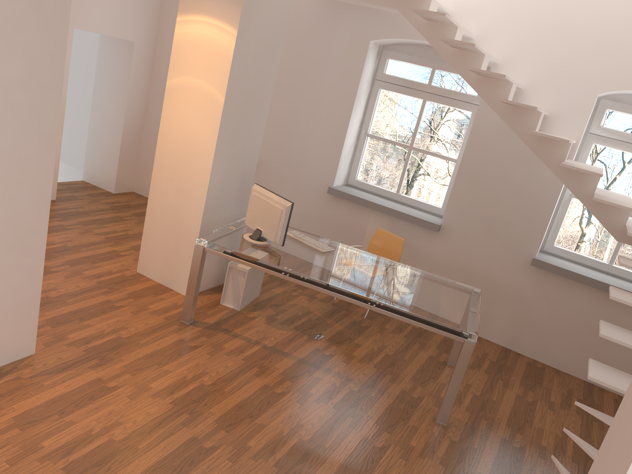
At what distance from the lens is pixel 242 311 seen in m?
4.96

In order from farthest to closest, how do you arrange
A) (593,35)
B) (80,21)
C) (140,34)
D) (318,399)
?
(140,34) > (80,21) > (593,35) > (318,399)

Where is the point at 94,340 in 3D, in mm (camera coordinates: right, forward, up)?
(-1601, 3950, -751)

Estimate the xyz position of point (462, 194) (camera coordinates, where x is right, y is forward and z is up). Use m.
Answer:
(1.50, 5.61, 0.44)

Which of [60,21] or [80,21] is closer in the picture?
[60,21]

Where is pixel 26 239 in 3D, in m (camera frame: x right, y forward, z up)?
(-1.74, 3.28, -0.02)

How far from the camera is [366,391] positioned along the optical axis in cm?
419

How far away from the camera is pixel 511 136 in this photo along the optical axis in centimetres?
531

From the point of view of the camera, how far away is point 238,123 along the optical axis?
15.6ft

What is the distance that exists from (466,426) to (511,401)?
74 cm

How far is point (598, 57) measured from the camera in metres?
4.88

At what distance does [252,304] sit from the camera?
5.16 metres

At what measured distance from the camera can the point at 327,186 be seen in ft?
20.7

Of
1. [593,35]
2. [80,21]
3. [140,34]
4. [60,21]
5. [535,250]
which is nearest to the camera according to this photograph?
[60,21]

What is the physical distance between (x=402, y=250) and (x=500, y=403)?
1.69 meters

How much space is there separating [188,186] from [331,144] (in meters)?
2.01

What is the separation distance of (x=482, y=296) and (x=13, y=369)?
4268 millimetres

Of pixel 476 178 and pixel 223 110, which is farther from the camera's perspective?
pixel 476 178

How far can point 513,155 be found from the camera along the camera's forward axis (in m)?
5.33

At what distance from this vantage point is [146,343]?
4.09 m

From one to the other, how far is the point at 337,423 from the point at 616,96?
4002 millimetres

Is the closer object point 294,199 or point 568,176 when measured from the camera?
point 568,176

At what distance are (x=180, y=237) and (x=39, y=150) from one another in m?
1.87
